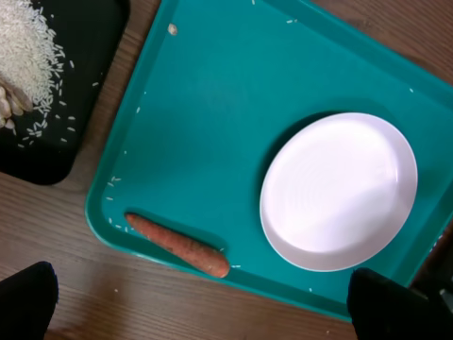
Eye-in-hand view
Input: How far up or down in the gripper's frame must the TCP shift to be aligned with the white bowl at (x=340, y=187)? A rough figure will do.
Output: Shift 10 cm down.
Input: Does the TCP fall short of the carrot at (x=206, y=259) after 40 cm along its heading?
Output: no
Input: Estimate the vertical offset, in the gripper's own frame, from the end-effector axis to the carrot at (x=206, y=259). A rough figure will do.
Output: Shift 16 cm down.
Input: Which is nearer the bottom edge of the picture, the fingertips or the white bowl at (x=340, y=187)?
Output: The fingertips are nearer the bottom of the picture than the white bowl at (x=340, y=187).
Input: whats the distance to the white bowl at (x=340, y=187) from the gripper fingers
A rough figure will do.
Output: About 31 cm straight-line.
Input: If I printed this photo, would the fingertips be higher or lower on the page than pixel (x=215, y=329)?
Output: The fingertips are higher in the photo.
